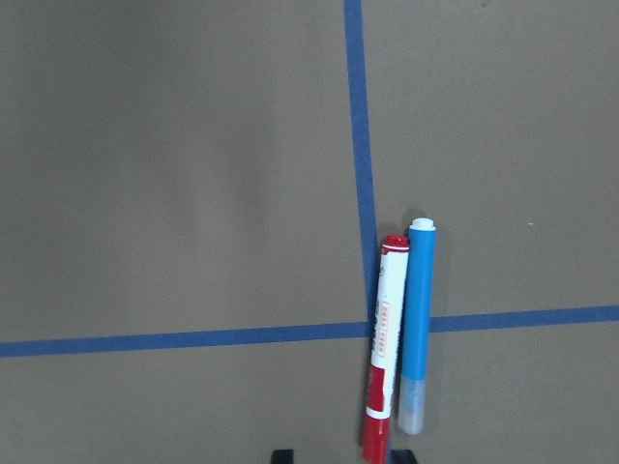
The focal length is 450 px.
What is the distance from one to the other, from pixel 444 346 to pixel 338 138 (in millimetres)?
146

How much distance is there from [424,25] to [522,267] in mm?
156

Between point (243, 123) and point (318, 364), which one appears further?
point (318, 364)

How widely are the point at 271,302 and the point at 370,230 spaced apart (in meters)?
0.077

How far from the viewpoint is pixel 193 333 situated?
287 millimetres

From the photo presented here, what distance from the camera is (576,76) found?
10.23 inches

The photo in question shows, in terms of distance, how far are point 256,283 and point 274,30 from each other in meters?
0.151

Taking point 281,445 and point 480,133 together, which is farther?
point 281,445

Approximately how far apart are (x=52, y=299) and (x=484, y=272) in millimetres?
272

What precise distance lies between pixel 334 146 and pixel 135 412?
0.705 ft

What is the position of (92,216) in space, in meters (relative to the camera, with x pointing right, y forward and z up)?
(-0.134, 0.278, 0.011)

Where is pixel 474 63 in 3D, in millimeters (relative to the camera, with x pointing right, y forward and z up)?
(96, 260, 99)

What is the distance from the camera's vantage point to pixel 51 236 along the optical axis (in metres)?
0.280

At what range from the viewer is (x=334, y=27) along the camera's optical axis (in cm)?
25.9

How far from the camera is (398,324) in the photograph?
273mm

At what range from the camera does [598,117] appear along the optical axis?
26.3 cm

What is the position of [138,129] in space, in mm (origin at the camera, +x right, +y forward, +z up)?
(-103, 270, 63)

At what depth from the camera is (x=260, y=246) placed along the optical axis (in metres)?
0.278

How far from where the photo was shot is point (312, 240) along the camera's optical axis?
10.89 inches

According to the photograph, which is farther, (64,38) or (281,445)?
(281,445)

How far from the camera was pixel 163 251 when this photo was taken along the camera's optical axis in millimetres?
280
